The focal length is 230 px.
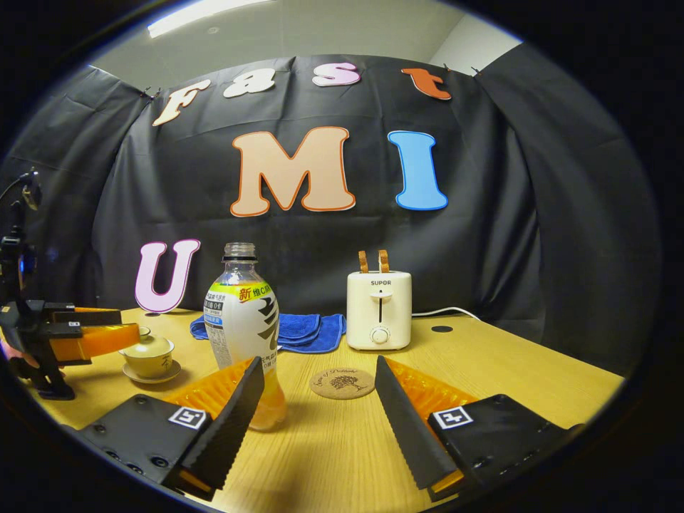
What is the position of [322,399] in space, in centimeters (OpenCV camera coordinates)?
(-2.1, 20.7, 23.9)

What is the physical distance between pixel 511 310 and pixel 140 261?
1449 millimetres

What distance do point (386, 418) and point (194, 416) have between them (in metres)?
0.222

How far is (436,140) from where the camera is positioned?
0.638 meters

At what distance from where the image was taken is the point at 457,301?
0.647 metres

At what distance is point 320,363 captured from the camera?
356 millimetres

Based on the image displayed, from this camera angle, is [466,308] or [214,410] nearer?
[214,410]

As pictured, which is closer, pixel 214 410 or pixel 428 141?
pixel 214 410

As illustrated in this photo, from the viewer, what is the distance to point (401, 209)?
2.133 ft

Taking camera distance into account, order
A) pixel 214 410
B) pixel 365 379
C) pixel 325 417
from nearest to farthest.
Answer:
pixel 214 410 < pixel 325 417 < pixel 365 379

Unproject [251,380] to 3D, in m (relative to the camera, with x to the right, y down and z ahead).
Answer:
(-0.050, 0.080, 0.104)

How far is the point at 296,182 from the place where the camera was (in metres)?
0.622

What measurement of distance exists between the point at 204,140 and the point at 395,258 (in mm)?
834

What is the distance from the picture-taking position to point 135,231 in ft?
2.158

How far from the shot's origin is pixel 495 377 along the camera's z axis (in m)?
0.239

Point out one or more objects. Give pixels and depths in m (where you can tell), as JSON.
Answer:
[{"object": "coaster", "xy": [342, 382], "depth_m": 0.278}, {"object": "water bottle", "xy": [244, 335]}]

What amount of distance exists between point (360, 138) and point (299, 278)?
53.2 centimetres

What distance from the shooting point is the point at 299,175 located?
62.0cm
